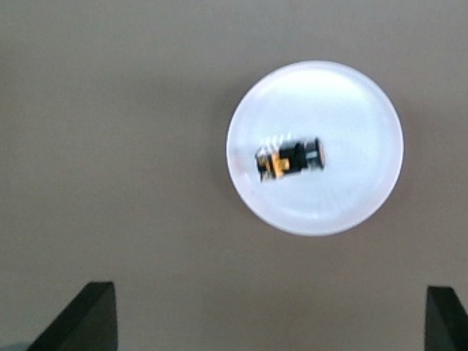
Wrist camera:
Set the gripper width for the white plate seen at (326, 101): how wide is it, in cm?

18.6

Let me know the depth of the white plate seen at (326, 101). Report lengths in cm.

56.1

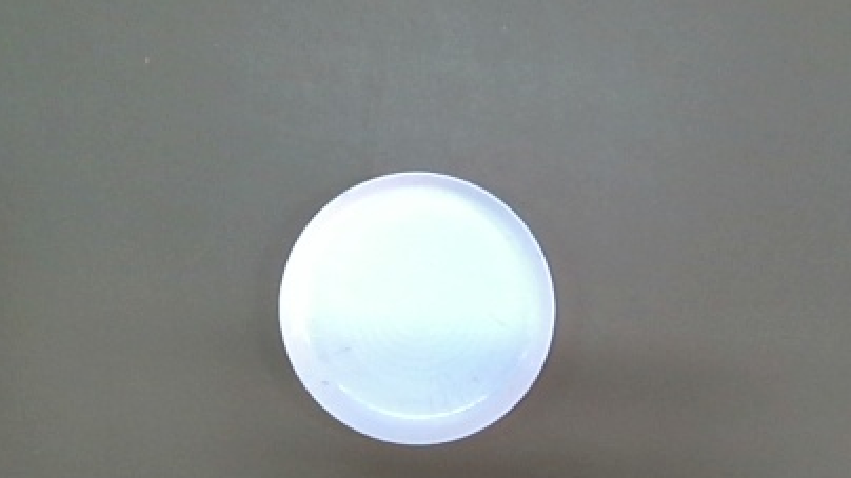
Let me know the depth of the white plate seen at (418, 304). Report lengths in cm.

56.4

